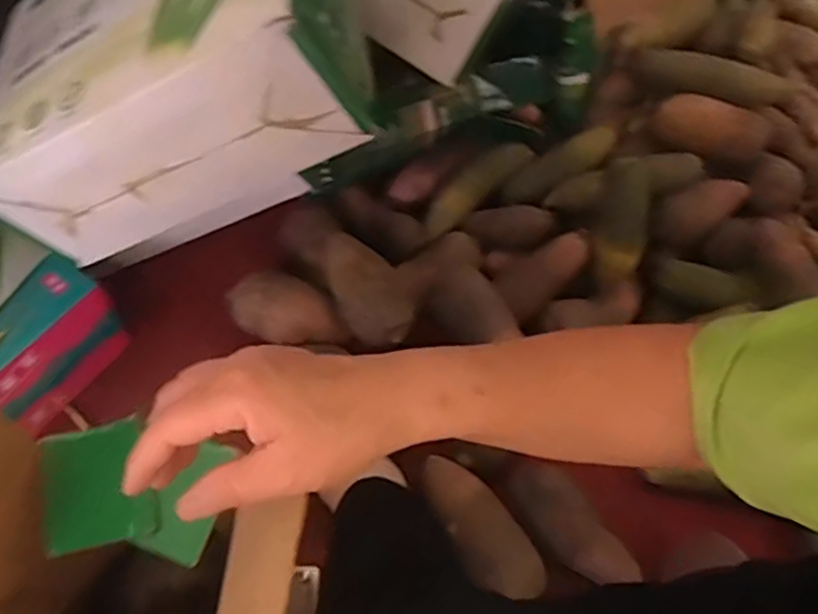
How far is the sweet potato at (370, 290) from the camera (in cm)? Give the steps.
Edge pixels: (329, 241), (404, 339)
Physical size ≈ 15.0 cm
Apparent size = √((404 − 329)² + (339 − 241)²) = 123 px
Focal length ≈ 660 px
Distance from the camera = focal length × physical size ÷ apparent size = 660 × 15.0 ÷ 123 = 80.5 cm
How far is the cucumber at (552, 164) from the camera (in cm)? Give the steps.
Edge pixels: (502, 200), (615, 133)
Physical size ≈ 18.6 cm
Apparent size = √((615 − 502)² + (200 − 133)²) = 131 px
Distance from the camera = focal length × physical size ÷ apparent size = 660 × 18.6 ÷ 131 = 93.7 cm
